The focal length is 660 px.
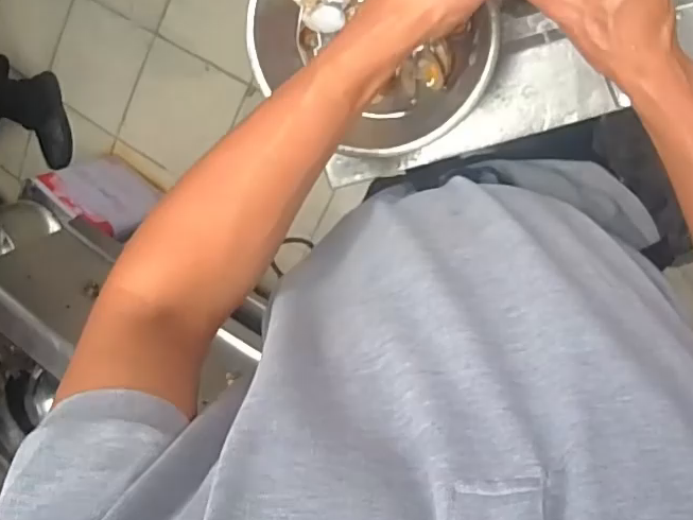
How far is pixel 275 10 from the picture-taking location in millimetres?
547

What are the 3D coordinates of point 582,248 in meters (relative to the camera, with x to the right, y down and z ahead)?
(0.144, -0.005, 0.382)

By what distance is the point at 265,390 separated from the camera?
294 mm

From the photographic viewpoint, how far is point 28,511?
248 millimetres

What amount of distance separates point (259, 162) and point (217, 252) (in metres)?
0.06

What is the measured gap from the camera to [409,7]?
363 mm

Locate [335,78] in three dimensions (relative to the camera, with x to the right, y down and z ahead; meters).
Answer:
(-0.008, -0.106, 0.372)

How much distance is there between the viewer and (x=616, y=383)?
0.26 metres

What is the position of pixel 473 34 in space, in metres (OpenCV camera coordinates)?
(0.107, -0.192, 0.527)

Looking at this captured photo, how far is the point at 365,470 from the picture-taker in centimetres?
24.6

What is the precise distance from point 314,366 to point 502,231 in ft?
0.46

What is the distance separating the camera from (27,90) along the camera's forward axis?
1.68 metres

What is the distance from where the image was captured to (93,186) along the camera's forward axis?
58.88 inches

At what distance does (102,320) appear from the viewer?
0.34 metres
